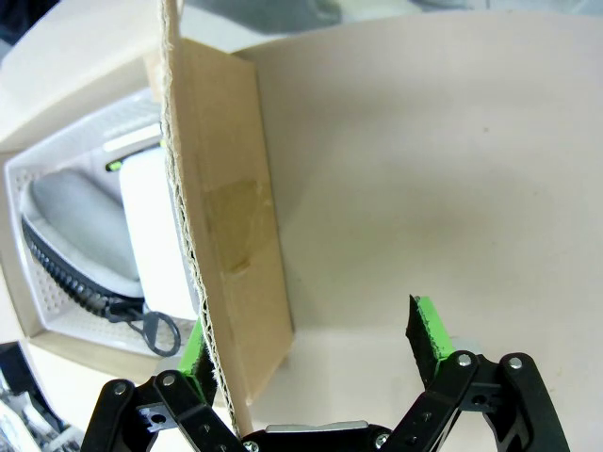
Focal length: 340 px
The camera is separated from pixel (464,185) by 23.6 cm.
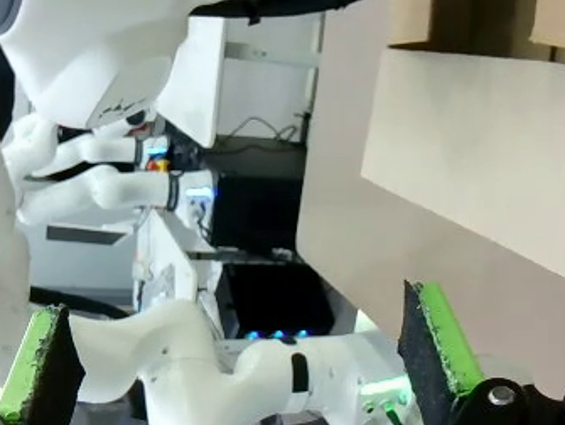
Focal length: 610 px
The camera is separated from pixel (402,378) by 87.4 cm.
